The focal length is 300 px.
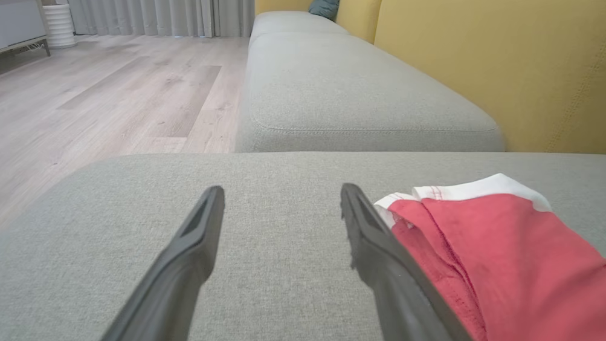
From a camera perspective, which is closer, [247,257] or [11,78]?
[247,257]

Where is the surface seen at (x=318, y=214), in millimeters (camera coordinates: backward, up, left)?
(-290, -43, -15)

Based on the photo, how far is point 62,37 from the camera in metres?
2.484

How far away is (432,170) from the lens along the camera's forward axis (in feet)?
1.246

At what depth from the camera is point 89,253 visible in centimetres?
23.7

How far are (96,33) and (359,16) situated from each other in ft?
10.572

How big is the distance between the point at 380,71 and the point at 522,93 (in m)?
0.328

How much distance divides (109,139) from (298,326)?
49.73 inches

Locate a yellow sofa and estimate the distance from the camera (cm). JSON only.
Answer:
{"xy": [528, 46], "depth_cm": 63.2}

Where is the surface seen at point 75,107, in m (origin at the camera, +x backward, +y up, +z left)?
(-1.399, 0.321, 1.163)

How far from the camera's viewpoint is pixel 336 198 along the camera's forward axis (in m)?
0.312

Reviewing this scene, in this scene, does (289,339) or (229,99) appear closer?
(289,339)

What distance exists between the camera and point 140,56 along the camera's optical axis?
2.387 meters

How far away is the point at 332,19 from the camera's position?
2.198 meters

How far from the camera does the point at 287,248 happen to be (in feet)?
0.819

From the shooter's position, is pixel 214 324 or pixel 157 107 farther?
pixel 157 107

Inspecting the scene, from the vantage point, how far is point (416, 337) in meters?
0.059

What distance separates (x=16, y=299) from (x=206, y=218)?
0.234 metres
